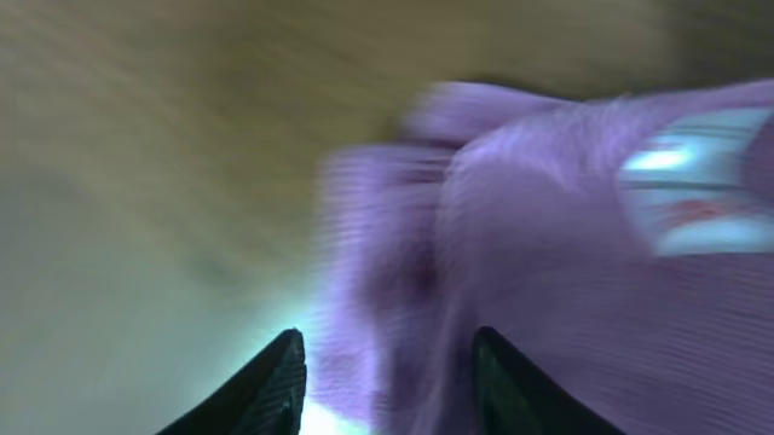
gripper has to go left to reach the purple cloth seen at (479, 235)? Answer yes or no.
no

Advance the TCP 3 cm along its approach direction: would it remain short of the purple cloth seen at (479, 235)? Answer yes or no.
yes

